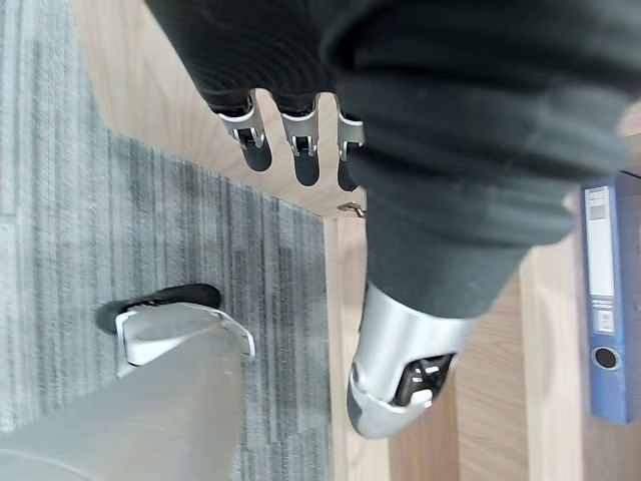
Give me the range from the camera to the spot at (538, 61). Measure in millimetres.
45
how far away is the spot at (227, 148) from the spot at (62, 28)
Measure in millimetres.
361
does the spot at (355, 266) exceed 300 mm in distance from the camera
yes
Tell me the distance from the viewpoint to the spot at (62, 28). Measure in millimetres.
511
depth of the spot at (227, 148)
Measure in millimetres.
472
How far back from the lens is the spot at (345, 108) in millimetres?
67
